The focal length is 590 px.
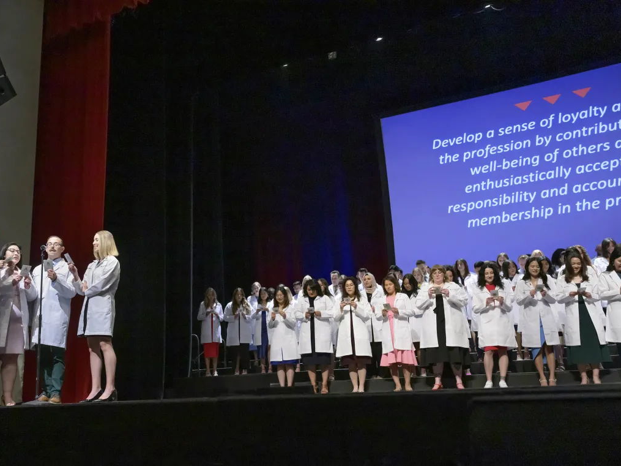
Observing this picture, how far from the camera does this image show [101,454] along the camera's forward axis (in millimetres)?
3393

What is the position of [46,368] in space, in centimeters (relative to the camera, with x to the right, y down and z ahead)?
(-231, 119, 510)

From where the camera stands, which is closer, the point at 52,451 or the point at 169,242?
the point at 52,451

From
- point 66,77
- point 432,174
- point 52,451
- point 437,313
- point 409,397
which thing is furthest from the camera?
point 432,174

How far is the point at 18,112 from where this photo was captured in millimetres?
7230

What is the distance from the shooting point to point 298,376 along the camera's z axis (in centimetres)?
760

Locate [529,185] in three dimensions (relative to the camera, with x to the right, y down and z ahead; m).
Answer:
(3.11, -0.67, 8.48)

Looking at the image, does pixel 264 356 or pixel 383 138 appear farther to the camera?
pixel 383 138

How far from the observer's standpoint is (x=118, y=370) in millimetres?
6857

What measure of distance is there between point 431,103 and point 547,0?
99.9 inches

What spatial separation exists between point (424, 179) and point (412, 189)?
11.0 inches

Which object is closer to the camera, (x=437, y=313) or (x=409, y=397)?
(x=409, y=397)

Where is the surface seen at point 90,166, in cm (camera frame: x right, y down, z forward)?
(-269, -81, 716)

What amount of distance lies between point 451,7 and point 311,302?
12.6 ft

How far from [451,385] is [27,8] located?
270 inches

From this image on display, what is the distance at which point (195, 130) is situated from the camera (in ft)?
33.7

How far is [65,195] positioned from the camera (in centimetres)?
727

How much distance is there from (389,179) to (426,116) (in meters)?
1.19

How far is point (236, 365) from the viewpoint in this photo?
8.85 metres

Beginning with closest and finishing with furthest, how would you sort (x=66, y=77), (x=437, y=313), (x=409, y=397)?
(x=409, y=397) < (x=437, y=313) < (x=66, y=77)

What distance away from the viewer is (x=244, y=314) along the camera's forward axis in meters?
8.77

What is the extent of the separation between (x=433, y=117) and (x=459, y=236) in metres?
2.07

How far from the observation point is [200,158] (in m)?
10.5
